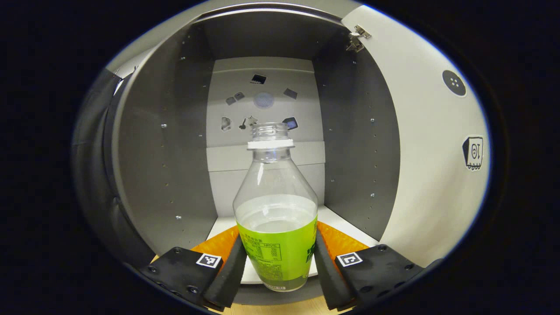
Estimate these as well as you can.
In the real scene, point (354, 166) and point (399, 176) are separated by 12.8 cm, point to point.
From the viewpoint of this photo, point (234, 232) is 11.0 cm away.
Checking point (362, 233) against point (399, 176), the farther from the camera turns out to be point (362, 233).
